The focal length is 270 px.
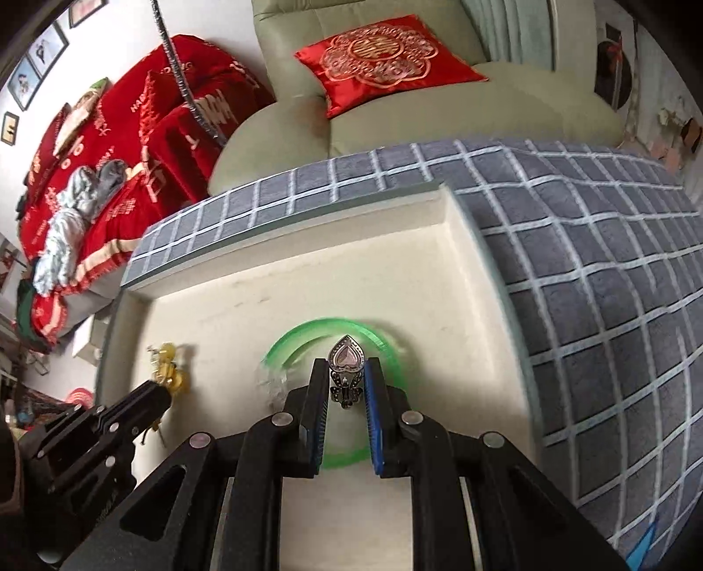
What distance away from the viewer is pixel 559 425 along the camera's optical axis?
0.092m

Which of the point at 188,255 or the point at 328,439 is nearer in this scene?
the point at 328,439

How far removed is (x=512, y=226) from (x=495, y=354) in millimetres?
93

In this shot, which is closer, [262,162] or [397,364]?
[397,364]

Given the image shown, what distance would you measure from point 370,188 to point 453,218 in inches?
3.45

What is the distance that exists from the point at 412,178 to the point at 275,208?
4.76 inches

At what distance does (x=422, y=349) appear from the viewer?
132 millimetres

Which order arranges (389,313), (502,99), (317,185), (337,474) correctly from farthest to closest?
1. (502,99)
2. (317,185)
3. (389,313)
4. (337,474)

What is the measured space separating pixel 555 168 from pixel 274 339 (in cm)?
26.3

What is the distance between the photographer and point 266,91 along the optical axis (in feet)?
3.290

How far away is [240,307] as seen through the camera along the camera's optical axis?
0.580 feet

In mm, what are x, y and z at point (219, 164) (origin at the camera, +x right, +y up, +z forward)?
(-263, 285, 473)

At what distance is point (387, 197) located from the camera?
14.7 centimetres

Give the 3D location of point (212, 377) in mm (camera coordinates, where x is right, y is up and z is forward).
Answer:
(-86, -50, 157)

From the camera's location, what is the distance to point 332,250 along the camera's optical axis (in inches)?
6.95

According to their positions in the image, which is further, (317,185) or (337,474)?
(317,185)

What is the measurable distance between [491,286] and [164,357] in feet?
0.691

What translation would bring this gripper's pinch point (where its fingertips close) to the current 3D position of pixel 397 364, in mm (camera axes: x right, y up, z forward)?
(25, 5, 0)

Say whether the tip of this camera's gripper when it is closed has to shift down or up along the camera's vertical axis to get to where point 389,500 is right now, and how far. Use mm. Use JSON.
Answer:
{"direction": "down", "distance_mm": 57}

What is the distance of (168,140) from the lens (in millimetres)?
484

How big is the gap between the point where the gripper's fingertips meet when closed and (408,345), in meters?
0.035

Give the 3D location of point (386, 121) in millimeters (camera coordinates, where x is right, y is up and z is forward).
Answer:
(82, 343, 433)

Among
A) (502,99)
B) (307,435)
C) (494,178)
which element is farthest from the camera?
(502,99)

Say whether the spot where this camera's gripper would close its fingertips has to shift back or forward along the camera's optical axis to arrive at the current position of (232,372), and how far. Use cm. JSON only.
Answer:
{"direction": "forward", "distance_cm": 2.5}

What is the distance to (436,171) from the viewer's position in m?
0.194

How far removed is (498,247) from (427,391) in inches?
3.86

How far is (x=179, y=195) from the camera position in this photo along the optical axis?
2.038ft
